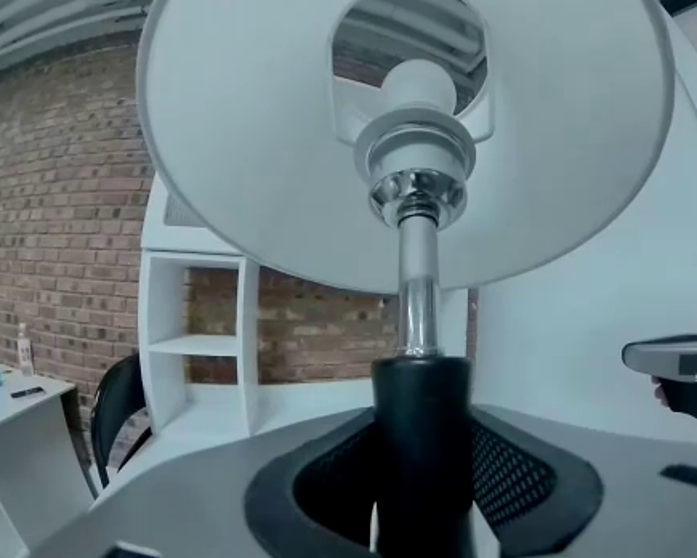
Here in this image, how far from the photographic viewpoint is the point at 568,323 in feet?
2.051

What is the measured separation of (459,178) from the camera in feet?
0.315

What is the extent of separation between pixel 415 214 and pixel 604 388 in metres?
0.932

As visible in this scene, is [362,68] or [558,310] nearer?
[558,310]

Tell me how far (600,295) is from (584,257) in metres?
0.149

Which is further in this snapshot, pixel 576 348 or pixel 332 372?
pixel 332 372

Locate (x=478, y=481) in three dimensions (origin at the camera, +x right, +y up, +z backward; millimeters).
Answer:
(48, -86, -73)

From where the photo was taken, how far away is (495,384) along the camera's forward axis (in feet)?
3.108

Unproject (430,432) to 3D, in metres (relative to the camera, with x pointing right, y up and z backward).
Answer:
(0.027, -0.056, -0.075)

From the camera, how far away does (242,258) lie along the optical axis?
0.634 metres

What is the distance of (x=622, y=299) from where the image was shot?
0.437 metres

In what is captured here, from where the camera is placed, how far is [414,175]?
9.7 centimetres

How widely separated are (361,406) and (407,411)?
93.4cm

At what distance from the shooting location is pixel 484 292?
106.7 cm

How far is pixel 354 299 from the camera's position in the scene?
3.270ft

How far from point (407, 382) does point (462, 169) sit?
9.7 centimetres

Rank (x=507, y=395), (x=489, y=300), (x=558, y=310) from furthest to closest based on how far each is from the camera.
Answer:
(x=489, y=300) → (x=507, y=395) → (x=558, y=310)
